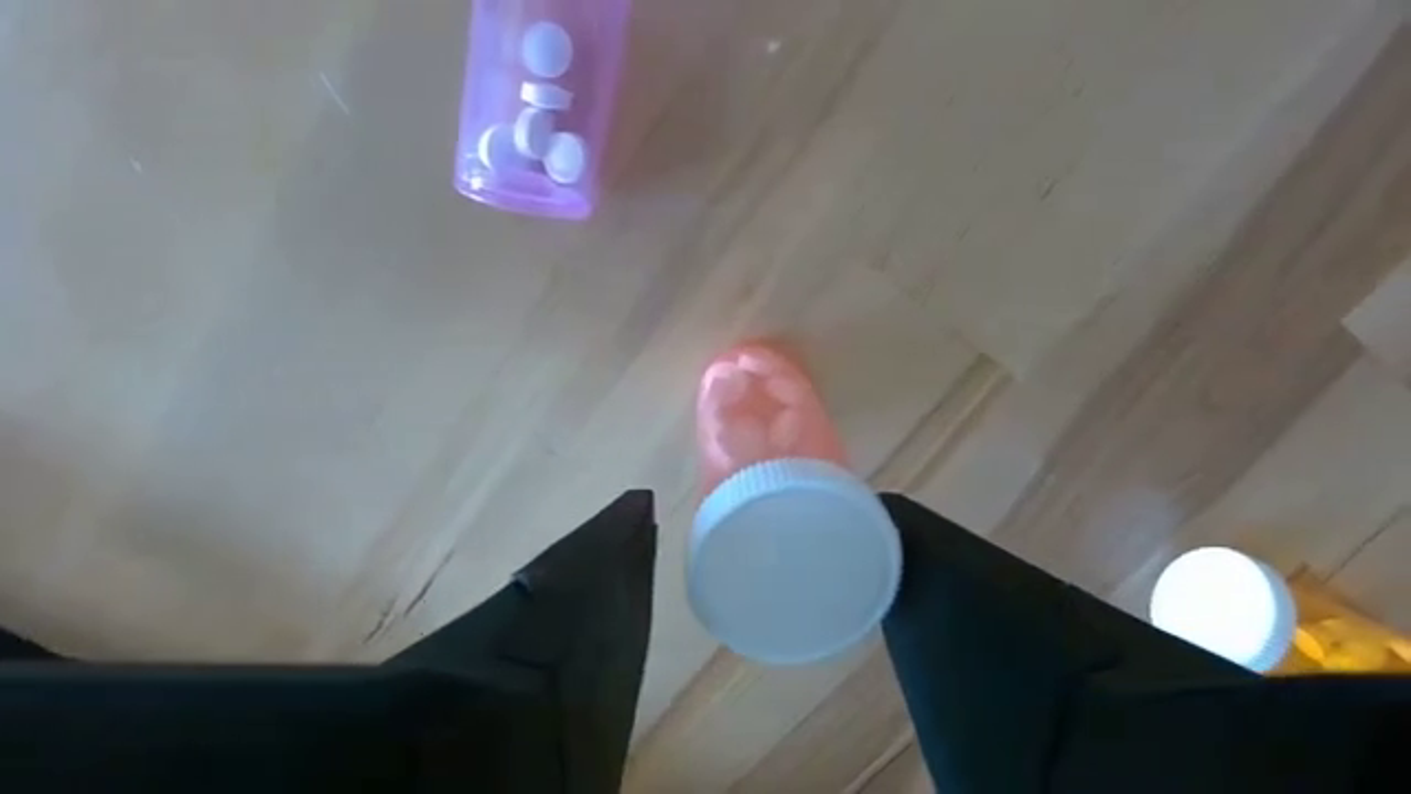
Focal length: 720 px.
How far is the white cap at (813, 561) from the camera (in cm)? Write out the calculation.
Real size ≈ 2.5 cm
Edge pixels: (688, 561), (900, 561)
Size in pixels = 900 - 688 = 212 px
Distance = focal length × real size / size in pixels = 720 × 2.5 / 212 = 8.5 cm
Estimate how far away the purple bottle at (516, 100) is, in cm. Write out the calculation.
Real size ≈ 2.4 cm
Edge pixels: (465, 95), (611, 111)
Size in pixels = √((611 - 465)² + (111 - 95)²) = 147 px
Distance = focal length × real size / size in pixels = 720 × 2.4 / 147 = 11.8 cm
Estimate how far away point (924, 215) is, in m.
0.13
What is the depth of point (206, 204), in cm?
12.8
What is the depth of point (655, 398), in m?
0.14
